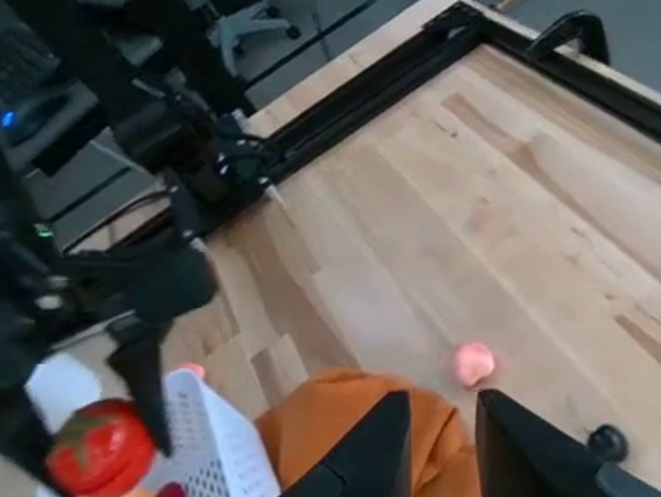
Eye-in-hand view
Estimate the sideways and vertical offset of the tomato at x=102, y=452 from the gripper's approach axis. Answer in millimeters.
165 millimeters to the left; 116 millimeters down
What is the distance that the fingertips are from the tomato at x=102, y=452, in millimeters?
255 millimeters
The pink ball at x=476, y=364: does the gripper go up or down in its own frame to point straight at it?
down
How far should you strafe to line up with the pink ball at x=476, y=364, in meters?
0.048 meters to the right
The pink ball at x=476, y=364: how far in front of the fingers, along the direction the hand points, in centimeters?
28.1 centimeters
